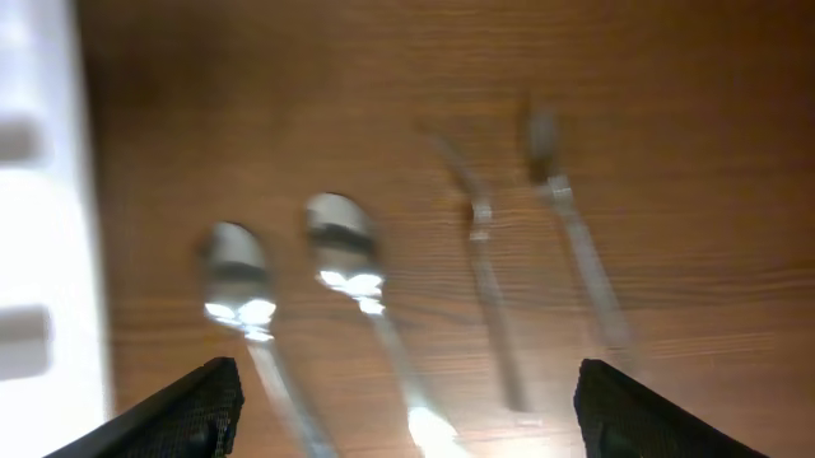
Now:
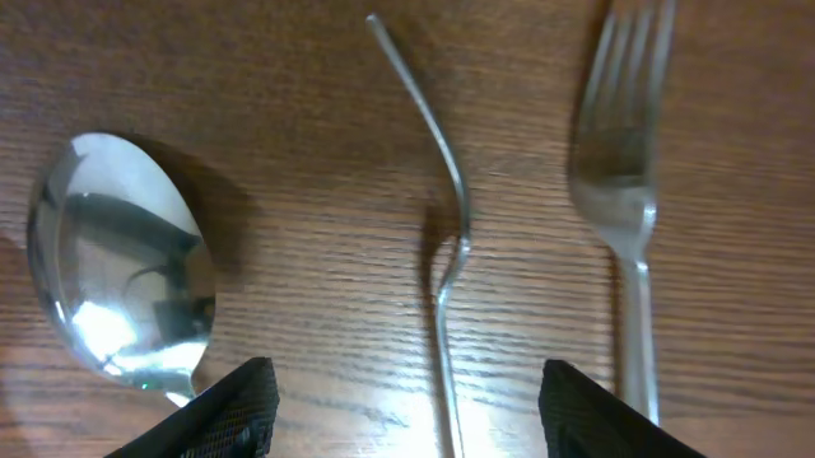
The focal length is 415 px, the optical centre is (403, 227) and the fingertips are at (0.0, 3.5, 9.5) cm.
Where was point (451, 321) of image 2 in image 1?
[485, 262]
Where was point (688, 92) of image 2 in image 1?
[572, 138]
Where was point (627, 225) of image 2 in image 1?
[559, 199]
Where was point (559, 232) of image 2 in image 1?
[526, 209]
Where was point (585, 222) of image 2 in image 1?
[538, 203]
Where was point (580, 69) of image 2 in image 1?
[516, 135]
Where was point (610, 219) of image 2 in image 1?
[547, 197]
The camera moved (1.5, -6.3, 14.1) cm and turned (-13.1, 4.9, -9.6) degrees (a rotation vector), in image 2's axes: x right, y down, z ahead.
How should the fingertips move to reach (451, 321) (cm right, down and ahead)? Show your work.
Match in image 1: (485, 262)
Lens distortion: small
Without the rotation = (485, 262) rotated by (13.1, -4.9, 9.6) degrees = (450, 177)
Disparity in y = 177 - 321 = -144 px
Pixels from centre = 177 - 227 = -50 px
Depth = (focal length * move down - pixels from centre * move ahead) / disparity = (415 * (-6.3) - (-50) * 14.1) / (-144) = (-2614.5 - (-705)) / (-144) = -1909.5 / (-144) = 13.3 cm
Right of the camera = (x - centre x) * depth / focal length = (451 - 403) * 13.3 / 415 = 1.5 cm
Down from the camera = (y - centre y) * depth / focal length = (321 - 227) * 13.3 / 415 = 3.0 cm
Offset = (right, down, depth) - fingertips = (1.5, 3.0, 13.3) - (0.0, 3.5, 9.5) = (1.5, -0.5, 3.8) cm
Between the fingers? no
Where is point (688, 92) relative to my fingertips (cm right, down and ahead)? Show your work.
Match in image 1: (572, 138)
Lens distortion: small
Without the rotation = (572, 138) rotated by (13.1, -4.9, 9.6) degrees = (563, 66)
Disparity in x = 563 - 688 = -125 px
Pixels from centre = 563 - 403 = 160 px
Depth = (focal length * move right - pixels from centre * move ahead) / disparity = (415 * 1.5 - 160 * 14.1) / (-125) = (622.5 - 2256) / (-125) = -1633.5 / (-125) = 13.1 cm
Right of the camera = (x - centre x) * depth / focal length = (688 - 403) * 13.1 / 415 = 9.0 cm
Down from the camera = (y - centre y) * depth / focal length = (92 - 227) * 13.1 / 415 = -4.3 cm
Offset = (right, down, depth) - fingertips = (9.0, -4.3, 13.1) - (0.0, 3.5, 9.5) = (9.0, -7.8, 3.6) cm
Between the fingers? no
